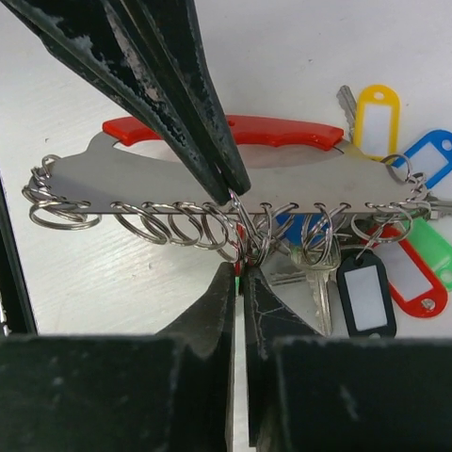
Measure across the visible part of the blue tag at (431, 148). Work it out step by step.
True span: about 2.2 cm
Edge pixels: (421, 137), (450, 170)
Span in pixels = sqrt((450 - 421)^2 + (170 - 137)^2) = 44 px
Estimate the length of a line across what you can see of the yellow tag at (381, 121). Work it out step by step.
True span: about 2.2 cm
Edge pixels: (355, 120), (397, 123)
Span in pixels = sqrt((397 - 355)^2 + (123 - 120)^2) = 42 px
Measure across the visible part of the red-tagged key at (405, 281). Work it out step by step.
True span: about 2.2 cm
Edge pixels: (391, 293), (426, 265)
Span in pixels = sqrt((426 - 391)^2 + (293 - 265)^2) = 45 px
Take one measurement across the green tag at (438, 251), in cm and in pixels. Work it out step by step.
True span: about 1.4 cm
Edge pixels: (426, 261), (449, 243)
Span in pixels = sqrt((449 - 426)^2 + (261 - 243)^2) = 29 px
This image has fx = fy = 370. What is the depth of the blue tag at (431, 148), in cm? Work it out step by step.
Distance = focal length * true span / span in pixels = 370 * 2.2 / 44 = 18.5 cm
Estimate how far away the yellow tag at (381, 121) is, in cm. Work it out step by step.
Distance = focal length * true span / span in pixels = 370 * 2.2 / 42 = 19.4 cm
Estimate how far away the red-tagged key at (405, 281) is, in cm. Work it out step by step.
Distance = focal length * true span / span in pixels = 370 * 2.2 / 45 = 18.1 cm
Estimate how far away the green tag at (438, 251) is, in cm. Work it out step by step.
Distance = focal length * true span / span in pixels = 370 * 1.4 / 29 = 17.9 cm
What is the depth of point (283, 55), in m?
0.208
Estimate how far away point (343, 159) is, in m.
0.174
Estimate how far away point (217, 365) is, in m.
0.044
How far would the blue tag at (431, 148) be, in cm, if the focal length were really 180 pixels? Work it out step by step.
Distance = focal length * true span / span in pixels = 180 * 2.2 / 44 = 9.0 cm
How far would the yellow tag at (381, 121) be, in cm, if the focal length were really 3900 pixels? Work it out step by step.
Distance = focal length * true span / span in pixels = 3900 * 2.2 / 42 = 204.3 cm
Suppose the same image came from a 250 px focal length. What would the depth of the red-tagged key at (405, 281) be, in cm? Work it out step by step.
Distance = focal length * true span / span in pixels = 250 * 2.2 / 45 = 12.2 cm
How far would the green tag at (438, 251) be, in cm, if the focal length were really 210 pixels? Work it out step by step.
Distance = focal length * true span / span in pixels = 210 * 1.4 / 29 = 10.1 cm
